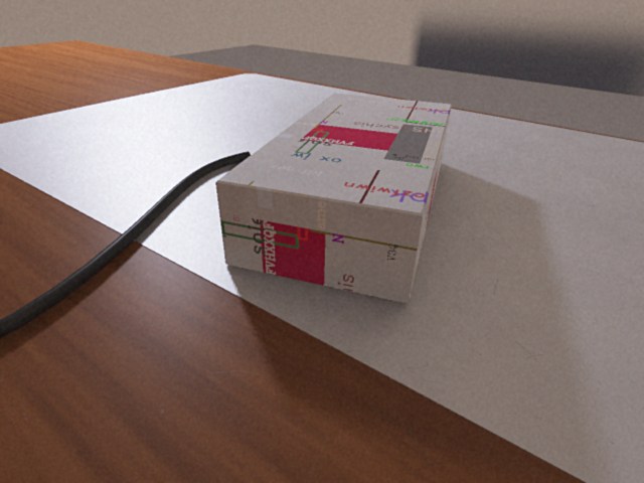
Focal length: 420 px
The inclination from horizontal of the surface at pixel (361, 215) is 90°.
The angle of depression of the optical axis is 32°.
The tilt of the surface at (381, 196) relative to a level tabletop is 0°.
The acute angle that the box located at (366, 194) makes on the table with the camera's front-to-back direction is 17°.
